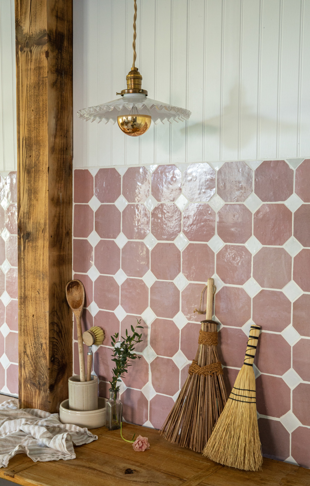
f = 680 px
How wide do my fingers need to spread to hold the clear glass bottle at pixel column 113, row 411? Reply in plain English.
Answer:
My estimate is 0.05 meters.
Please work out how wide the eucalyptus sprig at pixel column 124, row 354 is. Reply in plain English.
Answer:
0.08 meters or so.
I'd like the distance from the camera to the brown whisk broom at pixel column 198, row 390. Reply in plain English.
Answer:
Around 1.79 meters.
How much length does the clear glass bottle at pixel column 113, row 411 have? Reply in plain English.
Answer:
0.11 meters, roughly.
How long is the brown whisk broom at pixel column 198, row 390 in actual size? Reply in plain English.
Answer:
I make the brown whisk broom at pixel column 198, row 390 about 0.44 meters.
